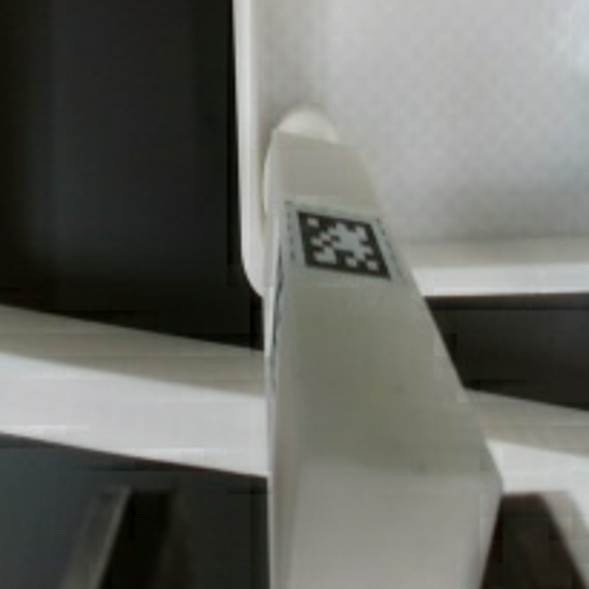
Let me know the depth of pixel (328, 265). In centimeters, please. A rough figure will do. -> Its depth is about 10 cm.
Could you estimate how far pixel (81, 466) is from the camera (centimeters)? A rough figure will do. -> Looks like 23 cm.
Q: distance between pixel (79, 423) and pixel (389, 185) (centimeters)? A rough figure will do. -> That's roughly 14 cm.
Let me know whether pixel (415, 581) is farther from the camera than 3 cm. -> yes
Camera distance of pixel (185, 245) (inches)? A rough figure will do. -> Maybe 8 in.
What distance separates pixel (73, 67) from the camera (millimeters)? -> Pixel (73, 67) sits about 196 mm away.
